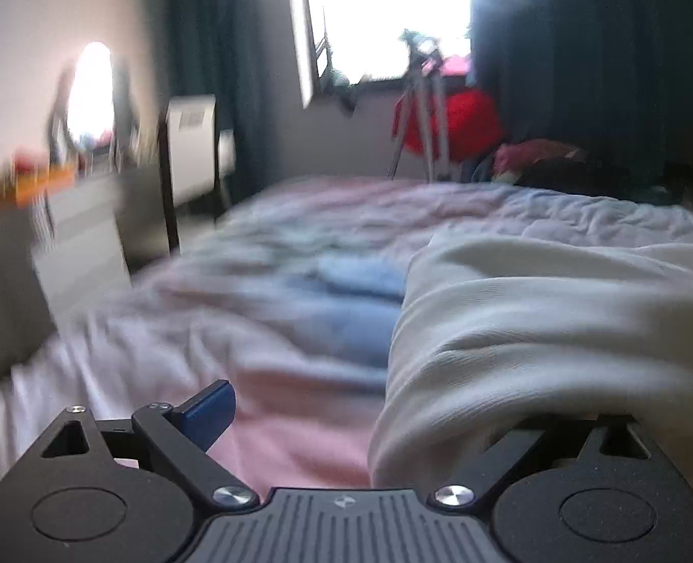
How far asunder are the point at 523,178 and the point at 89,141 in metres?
1.907

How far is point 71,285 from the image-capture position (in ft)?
3.372

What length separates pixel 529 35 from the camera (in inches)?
44.83

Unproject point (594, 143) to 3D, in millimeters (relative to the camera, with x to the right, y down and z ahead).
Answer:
(999, -568, 1216)

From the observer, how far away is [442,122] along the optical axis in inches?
47.99

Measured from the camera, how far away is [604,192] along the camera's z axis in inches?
40.12

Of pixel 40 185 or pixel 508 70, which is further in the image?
pixel 508 70

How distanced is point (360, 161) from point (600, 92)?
1176 millimetres

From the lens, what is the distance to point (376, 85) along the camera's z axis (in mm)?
1610

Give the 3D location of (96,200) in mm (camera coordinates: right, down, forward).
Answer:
(-881, -296, 1103)

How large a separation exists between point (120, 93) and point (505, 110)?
1895mm

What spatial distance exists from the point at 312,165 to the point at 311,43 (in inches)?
26.29

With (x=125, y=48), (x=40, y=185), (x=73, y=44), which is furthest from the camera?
(x=125, y=48)

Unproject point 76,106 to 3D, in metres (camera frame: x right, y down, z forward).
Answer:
(-1.293, -0.859, 1.326)

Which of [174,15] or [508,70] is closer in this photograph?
[508,70]

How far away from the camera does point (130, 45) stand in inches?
61.18

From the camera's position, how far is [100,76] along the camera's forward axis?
1.417m

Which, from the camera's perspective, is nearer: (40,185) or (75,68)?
(40,185)

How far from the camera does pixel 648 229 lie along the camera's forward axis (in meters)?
0.429

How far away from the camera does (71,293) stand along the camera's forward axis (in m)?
1.029

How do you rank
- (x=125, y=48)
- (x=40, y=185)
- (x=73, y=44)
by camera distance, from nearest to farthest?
(x=40, y=185) < (x=73, y=44) < (x=125, y=48)

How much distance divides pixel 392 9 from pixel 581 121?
1.005 m

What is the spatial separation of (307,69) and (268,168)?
589 mm
